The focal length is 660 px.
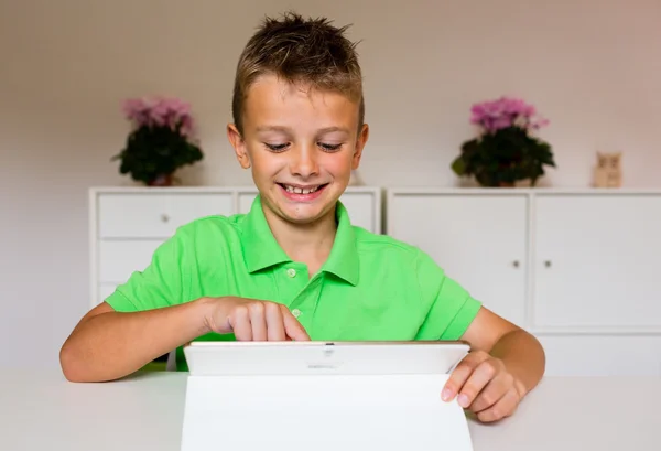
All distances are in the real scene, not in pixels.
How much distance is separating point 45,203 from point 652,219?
2.69m

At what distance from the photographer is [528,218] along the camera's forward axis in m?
2.66

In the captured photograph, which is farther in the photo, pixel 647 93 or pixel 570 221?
pixel 647 93

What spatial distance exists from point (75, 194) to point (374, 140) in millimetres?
1431

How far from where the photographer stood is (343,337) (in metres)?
1.05

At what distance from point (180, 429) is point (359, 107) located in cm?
63

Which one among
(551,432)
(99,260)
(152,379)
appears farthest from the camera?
(99,260)

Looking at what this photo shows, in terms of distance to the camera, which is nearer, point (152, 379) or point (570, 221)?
point (152, 379)

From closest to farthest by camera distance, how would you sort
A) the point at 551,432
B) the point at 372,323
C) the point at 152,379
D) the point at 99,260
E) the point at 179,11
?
1. the point at 551,432
2. the point at 152,379
3. the point at 372,323
4. the point at 99,260
5. the point at 179,11

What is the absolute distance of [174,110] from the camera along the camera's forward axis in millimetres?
2711

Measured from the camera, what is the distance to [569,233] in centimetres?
268

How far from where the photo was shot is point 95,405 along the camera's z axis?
74 cm

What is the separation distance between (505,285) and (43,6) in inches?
95.0

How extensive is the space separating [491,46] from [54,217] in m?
2.22

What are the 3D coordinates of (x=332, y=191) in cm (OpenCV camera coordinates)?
(0, -5, 104)

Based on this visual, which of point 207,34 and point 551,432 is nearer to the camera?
point 551,432

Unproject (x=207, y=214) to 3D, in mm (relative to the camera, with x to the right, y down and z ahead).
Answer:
(-483, -43, 2609)

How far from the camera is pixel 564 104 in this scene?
315 cm

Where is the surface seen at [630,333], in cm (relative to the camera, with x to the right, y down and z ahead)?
(122, 44, 270)

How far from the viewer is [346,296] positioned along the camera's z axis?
42.8 inches

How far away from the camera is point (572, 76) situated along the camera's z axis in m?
3.16

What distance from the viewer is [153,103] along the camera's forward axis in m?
2.67

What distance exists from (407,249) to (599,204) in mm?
1785
